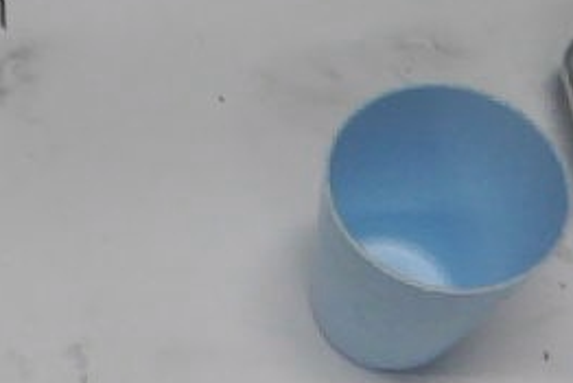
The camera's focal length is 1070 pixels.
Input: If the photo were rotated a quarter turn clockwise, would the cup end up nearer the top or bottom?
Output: Bottom.
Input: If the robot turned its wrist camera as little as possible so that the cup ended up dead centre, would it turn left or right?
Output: Right.
